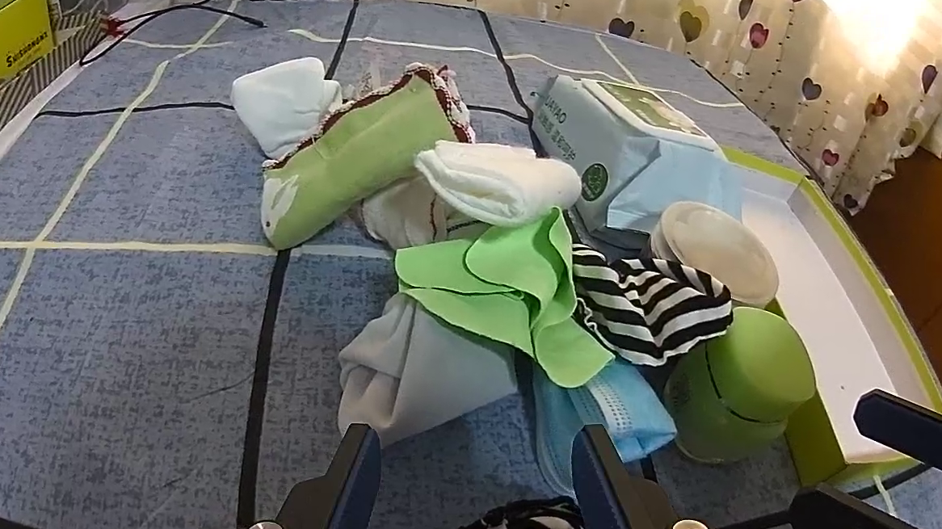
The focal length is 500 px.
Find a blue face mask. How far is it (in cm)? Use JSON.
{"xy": [620, 401], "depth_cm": 16.9}
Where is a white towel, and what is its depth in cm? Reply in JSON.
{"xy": [504, 186], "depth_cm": 17.1}
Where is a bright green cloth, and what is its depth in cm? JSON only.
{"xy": [504, 284], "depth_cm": 18.0}
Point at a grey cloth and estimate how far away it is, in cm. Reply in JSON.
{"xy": [410, 375], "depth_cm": 16.3}
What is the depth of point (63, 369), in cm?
17.1
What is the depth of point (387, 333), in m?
0.175
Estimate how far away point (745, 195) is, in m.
0.382
